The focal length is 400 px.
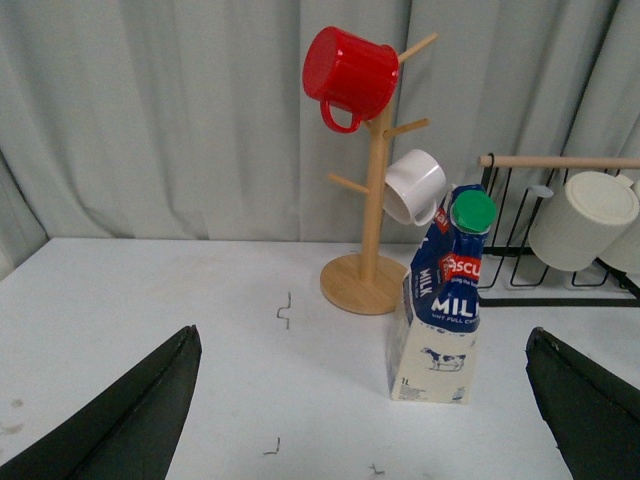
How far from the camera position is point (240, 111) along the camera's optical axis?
0.501 m

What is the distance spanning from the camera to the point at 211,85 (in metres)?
0.479

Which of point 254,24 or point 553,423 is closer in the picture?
point 553,423

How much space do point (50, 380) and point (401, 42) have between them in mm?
531

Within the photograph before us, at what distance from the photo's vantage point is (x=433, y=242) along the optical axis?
35.7 centimetres

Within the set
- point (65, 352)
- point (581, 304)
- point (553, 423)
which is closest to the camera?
point (553, 423)

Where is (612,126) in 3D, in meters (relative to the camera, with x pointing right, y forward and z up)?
(0.378, 0.512, 0.155)

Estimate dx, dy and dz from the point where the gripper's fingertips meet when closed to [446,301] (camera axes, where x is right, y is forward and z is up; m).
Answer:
(0.088, 0.203, -0.021)

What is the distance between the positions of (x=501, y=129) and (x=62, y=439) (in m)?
0.580

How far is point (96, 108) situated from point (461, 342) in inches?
19.58

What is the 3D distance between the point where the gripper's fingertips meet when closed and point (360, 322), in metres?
0.393

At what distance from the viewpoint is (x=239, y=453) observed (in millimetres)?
340

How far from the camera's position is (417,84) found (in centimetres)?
47.8

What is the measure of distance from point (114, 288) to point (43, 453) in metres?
0.530

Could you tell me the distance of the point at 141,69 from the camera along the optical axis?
47.2 centimetres

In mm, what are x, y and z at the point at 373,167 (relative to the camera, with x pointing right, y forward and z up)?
(60, 446, 88)

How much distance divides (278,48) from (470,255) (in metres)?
0.334

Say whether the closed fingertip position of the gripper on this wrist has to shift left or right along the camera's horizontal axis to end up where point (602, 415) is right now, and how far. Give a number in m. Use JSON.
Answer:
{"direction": "right", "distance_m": 0.046}

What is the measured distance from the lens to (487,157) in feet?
1.552

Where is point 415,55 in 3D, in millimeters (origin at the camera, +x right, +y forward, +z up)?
(110, 455, 219)

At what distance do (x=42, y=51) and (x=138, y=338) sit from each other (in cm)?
35.4

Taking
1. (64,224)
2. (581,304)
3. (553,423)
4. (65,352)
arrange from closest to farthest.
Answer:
(553,423)
(65,352)
(581,304)
(64,224)

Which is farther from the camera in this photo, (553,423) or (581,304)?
(581,304)

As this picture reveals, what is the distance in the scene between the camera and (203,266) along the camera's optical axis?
58.2 cm

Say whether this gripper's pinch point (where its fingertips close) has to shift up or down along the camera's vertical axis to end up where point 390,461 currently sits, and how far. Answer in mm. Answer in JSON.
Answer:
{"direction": "down", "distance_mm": 161}

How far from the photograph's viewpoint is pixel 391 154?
1.739ft
